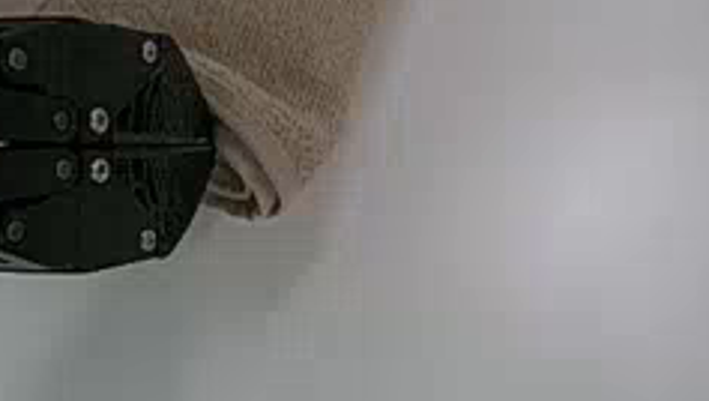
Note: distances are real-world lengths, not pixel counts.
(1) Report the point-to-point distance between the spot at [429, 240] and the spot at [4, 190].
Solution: ~17.2 cm.
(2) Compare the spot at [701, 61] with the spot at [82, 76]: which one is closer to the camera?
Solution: The spot at [82, 76].
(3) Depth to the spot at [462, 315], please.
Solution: ~27.6 cm.
